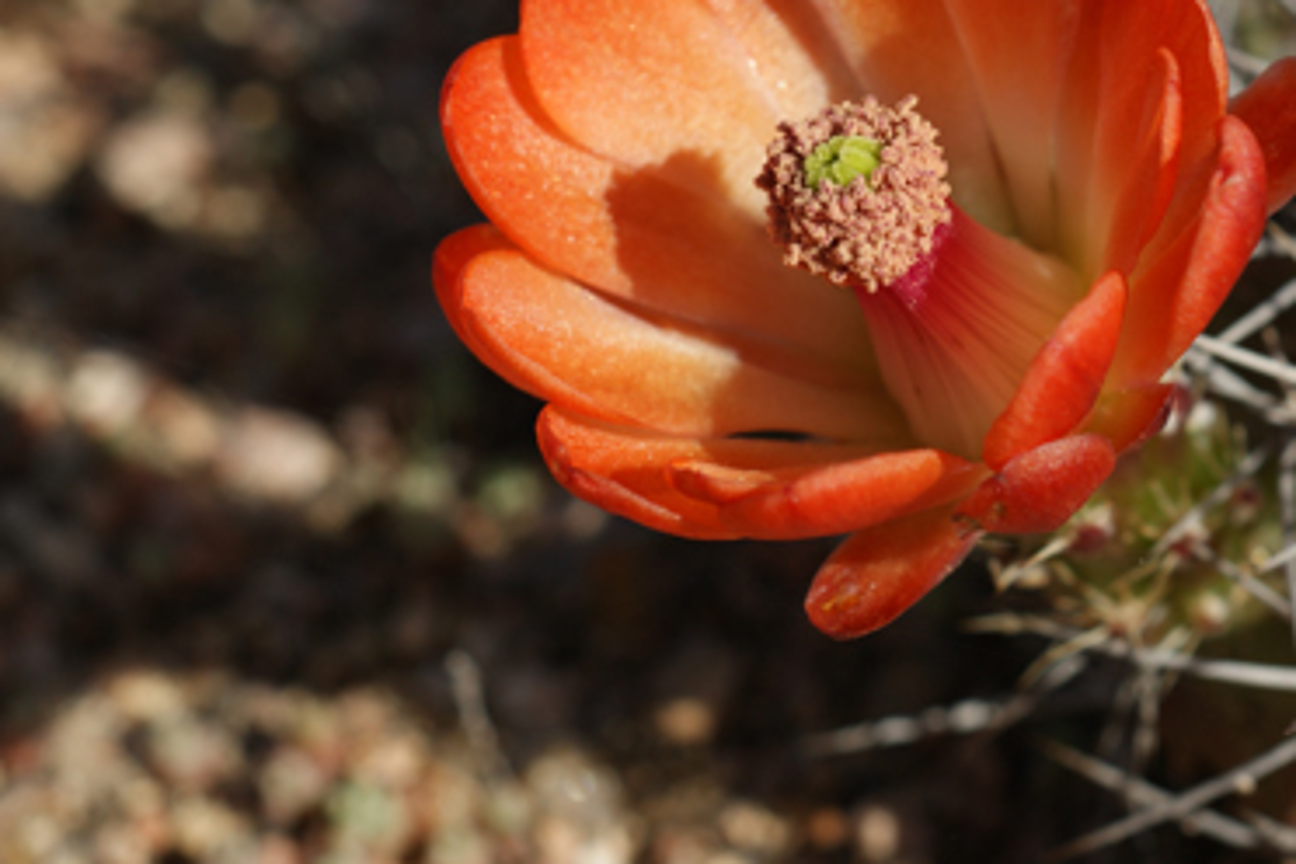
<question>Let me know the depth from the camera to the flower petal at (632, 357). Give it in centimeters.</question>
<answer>14.6 cm</answer>
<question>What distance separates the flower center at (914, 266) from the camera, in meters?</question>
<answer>0.140 m</answer>
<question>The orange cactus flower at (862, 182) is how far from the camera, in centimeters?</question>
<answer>13.7 cm</answer>
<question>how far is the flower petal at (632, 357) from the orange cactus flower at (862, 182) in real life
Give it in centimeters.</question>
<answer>1.8 cm</answer>
